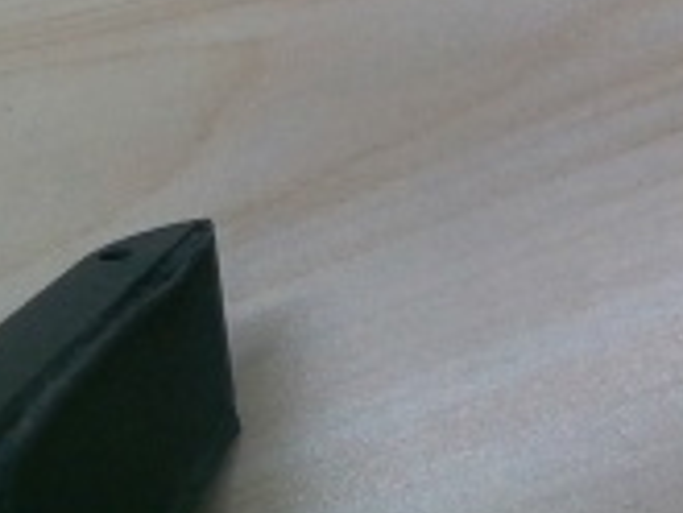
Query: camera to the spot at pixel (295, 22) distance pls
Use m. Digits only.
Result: 0.166
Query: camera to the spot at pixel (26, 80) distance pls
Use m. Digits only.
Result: 0.171
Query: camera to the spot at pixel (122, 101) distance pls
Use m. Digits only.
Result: 0.165
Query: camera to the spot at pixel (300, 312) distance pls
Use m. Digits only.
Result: 0.139
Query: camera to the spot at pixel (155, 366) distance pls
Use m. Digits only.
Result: 0.084
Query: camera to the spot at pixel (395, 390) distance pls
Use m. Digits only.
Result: 0.130
